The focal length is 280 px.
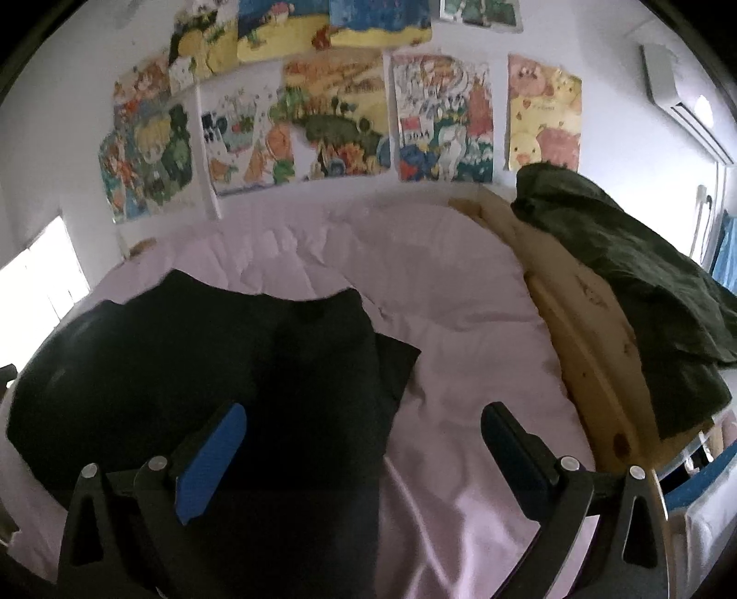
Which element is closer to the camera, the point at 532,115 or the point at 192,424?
the point at 192,424

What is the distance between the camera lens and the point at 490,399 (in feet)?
0.766

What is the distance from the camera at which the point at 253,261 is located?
560 mm

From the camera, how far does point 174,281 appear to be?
0.847ft

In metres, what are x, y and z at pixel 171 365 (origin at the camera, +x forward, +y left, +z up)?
(0.167, 0.141, -0.035)

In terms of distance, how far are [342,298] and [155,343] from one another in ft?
0.598

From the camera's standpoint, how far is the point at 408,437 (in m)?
0.211

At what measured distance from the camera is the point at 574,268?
292 mm

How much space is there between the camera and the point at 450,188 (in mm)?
684

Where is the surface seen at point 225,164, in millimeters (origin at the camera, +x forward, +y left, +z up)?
(651, 402, 437)

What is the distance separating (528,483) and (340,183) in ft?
2.514

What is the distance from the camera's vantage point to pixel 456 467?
0.183 m

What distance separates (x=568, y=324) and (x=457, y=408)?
197 millimetres

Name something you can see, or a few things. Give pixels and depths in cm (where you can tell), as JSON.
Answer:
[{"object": "wooden bed rail", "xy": [585, 350], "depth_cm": 24.8}, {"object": "air conditioner", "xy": [677, 92]}, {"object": "black garment", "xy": [184, 360], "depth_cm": 17.4}, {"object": "dark green garment", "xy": [622, 277]}]

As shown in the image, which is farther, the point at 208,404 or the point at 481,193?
the point at 481,193

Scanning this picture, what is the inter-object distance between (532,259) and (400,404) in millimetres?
335

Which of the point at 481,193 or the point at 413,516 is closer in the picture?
the point at 413,516

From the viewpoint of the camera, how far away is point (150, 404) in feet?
0.460
